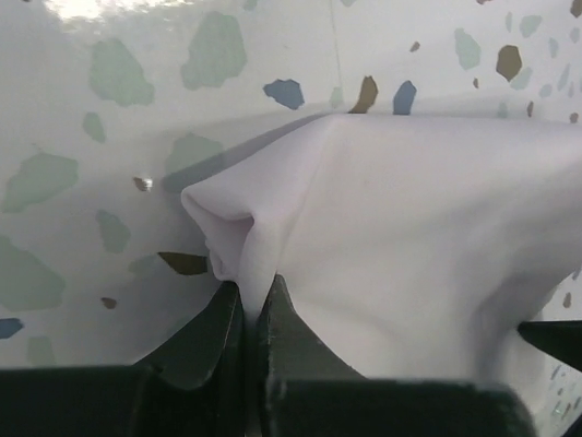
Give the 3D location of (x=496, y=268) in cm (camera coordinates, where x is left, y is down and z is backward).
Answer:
(-11.1, 2.7, -23.2)

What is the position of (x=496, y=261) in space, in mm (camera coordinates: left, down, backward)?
(-110, 23, -229)

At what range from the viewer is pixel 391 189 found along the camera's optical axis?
0.573ft

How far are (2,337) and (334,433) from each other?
0.389 ft

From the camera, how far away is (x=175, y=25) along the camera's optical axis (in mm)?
114

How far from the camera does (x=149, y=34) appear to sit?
0.111 metres

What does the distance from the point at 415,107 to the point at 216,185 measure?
0.311 ft

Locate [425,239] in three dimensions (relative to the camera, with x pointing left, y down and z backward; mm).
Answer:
(-62, 10, -198)

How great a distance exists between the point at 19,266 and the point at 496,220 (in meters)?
0.202

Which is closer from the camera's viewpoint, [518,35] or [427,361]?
[518,35]

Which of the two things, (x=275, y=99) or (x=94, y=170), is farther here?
(x=275, y=99)

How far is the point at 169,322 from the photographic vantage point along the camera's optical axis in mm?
143

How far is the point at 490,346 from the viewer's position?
0.851 ft

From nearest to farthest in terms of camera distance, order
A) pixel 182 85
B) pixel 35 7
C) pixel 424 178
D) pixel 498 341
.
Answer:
pixel 35 7
pixel 182 85
pixel 424 178
pixel 498 341

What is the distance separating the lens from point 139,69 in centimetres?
11.2

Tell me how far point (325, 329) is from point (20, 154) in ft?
0.433

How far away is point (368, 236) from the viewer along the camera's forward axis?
178mm

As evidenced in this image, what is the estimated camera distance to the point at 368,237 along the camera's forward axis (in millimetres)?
179

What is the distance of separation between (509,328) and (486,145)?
0.133 meters

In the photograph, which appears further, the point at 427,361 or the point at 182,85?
the point at 427,361

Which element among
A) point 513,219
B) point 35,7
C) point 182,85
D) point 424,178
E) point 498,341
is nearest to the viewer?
point 35,7

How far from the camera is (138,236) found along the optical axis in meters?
0.127

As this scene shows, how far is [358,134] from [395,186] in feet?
0.099
